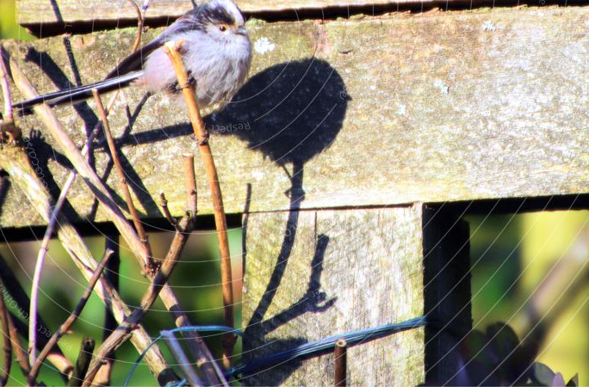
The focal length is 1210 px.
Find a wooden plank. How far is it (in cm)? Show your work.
Position in the image: (335, 291)
Opposite edges: (244, 288), (423, 297)
Apparent size = sqrt((423 - 244)**2 + (297 - 288)**2) = 179 px
True size ~ 9.0 cm
Distance = focal length * true size / apparent size = 1210 * 9.0 / 179 = 60.8 cm
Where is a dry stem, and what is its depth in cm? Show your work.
Position in the image: (215, 196)
Opposite edges: (179, 44), (228, 366)
Apparent size = sqrt((228 - 179)**2 + (366 - 44)**2) = 326 px
True size ~ 16.4 cm
Distance = focal length * true size / apparent size = 1210 * 16.4 / 326 = 60.9 cm
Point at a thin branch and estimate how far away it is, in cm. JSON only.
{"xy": [97, 189], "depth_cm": 62.9}
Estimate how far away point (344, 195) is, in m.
0.62
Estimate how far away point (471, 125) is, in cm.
62.0
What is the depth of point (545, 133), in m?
0.61
